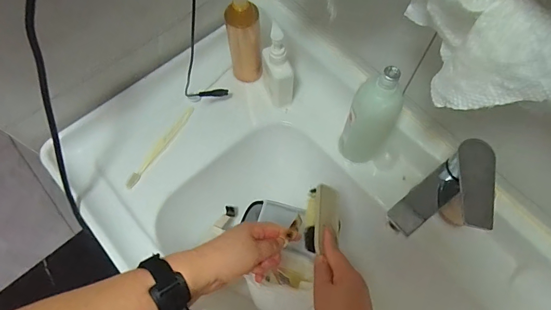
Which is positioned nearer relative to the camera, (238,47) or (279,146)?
(238,47)

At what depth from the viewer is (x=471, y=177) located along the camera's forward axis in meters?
0.424

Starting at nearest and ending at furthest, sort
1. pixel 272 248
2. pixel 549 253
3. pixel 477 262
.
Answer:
1. pixel 272 248
2. pixel 549 253
3. pixel 477 262

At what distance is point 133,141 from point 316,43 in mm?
348

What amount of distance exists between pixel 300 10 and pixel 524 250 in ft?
1.656

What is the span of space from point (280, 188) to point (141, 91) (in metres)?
0.291

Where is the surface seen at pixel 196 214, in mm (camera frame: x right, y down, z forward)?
(-131, 97, 624)

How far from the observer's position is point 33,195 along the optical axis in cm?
134.5

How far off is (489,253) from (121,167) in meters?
0.582

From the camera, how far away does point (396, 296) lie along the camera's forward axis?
684 millimetres

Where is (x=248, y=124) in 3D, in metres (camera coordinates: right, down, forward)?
(-0.049, -0.056, 0.683)

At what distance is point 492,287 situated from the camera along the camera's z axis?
22.12 inches

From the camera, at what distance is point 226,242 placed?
0.421 metres

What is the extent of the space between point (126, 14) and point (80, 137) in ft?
0.678

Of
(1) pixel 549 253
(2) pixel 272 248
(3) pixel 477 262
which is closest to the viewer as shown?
(2) pixel 272 248

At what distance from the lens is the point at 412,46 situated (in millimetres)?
492

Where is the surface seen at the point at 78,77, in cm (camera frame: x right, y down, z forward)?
(-29.2, -11.5, 56.3)

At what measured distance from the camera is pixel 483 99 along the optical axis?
0.982 feet

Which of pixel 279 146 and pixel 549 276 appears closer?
pixel 549 276

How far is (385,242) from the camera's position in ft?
2.262

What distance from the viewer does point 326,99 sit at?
653mm

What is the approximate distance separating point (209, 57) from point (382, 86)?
1.098 feet
